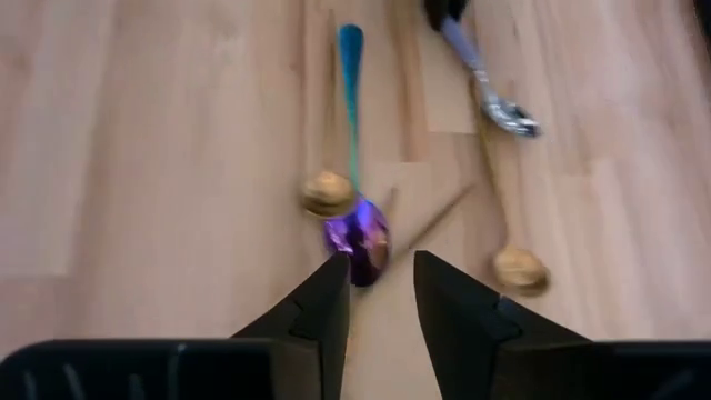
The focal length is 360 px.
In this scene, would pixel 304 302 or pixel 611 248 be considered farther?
pixel 611 248

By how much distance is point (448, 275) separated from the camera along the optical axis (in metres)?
0.09

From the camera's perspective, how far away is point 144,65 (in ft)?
0.82

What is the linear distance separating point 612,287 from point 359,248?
0.20m

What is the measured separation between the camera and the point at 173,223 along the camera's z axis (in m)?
0.23

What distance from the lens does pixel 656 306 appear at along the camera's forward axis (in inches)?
10.50

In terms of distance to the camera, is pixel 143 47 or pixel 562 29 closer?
pixel 143 47

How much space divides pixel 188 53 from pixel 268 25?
0.06 m

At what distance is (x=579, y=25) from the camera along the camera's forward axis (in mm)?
329

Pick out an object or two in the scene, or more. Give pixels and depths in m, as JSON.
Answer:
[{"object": "rainbow spoon", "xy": [356, 223], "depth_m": 0.227}]

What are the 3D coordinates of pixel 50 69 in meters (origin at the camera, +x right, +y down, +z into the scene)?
(-0.202, -0.089, 0.238)

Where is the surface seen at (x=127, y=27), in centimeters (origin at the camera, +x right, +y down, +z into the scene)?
(-16.2, -12.6, 25.6)

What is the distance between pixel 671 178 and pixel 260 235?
337 mm

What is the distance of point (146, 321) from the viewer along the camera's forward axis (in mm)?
208

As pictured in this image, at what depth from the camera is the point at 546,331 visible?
0.06m

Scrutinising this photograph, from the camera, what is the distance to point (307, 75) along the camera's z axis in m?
0.27

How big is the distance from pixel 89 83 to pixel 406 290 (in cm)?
25.3
